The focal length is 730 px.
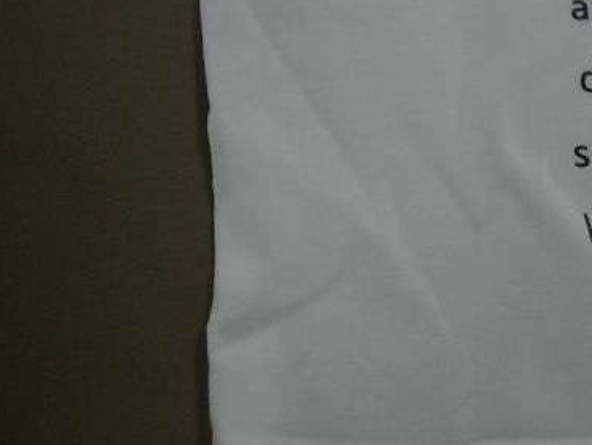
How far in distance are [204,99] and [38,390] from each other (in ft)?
0.281

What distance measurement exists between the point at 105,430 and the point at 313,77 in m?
0.106

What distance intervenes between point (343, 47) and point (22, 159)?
91mm

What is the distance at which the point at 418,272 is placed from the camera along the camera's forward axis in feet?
0.640

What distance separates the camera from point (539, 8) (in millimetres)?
214

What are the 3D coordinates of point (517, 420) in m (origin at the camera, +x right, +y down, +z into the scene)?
(0.058, 0.052, 0.192)

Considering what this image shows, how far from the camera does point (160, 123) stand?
0.639 ft

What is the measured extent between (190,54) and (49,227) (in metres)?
0.060

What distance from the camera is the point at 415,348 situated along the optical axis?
192 mm

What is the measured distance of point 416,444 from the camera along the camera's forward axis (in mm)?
188

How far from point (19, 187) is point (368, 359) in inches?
3.93

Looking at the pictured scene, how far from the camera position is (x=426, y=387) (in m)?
0.190

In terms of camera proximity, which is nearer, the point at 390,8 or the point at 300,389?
the point at 300,389

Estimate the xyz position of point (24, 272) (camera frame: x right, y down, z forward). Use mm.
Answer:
(-68, 13, 183)

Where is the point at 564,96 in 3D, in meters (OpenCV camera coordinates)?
(0.077, -0.036, 0.210)

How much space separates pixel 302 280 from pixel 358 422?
39 millimetres

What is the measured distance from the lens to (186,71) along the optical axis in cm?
19.8

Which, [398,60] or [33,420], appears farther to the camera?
[398,60]

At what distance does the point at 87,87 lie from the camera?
194 millimetres

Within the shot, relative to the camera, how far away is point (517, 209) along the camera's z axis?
202 mm
